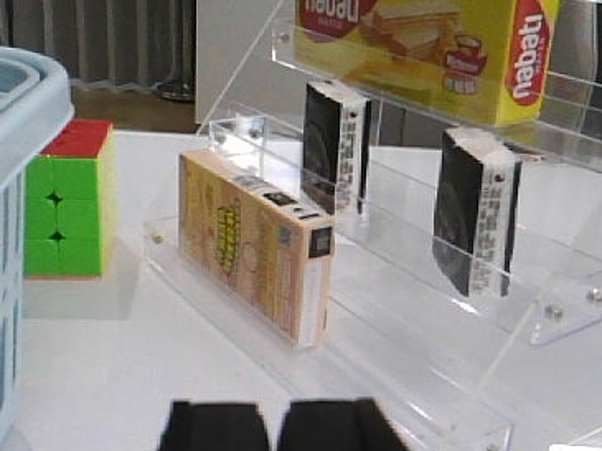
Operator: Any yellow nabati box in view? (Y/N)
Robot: Y
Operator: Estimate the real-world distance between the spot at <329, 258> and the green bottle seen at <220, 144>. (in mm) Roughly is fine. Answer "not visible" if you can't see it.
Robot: not visible
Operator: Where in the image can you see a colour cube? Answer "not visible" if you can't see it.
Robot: <68, 194>
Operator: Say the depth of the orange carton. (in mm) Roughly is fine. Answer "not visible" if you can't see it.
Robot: That's 512 mm.
